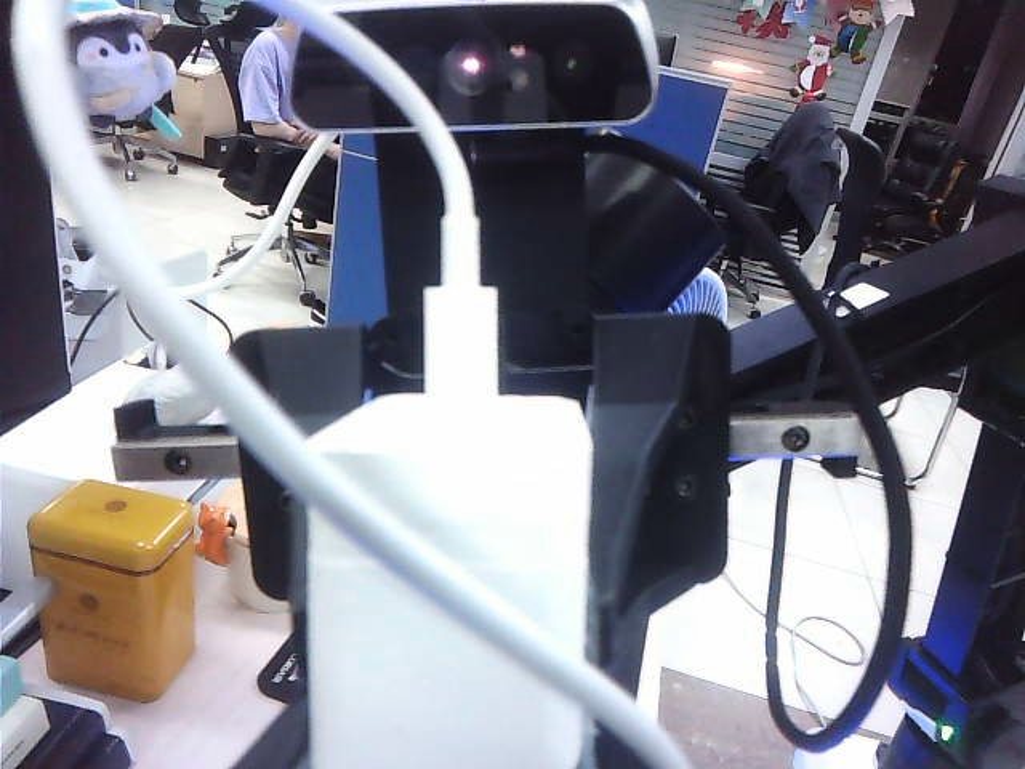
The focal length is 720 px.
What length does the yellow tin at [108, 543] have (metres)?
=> 0.144 m
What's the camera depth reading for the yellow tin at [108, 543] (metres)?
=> 0.451 m
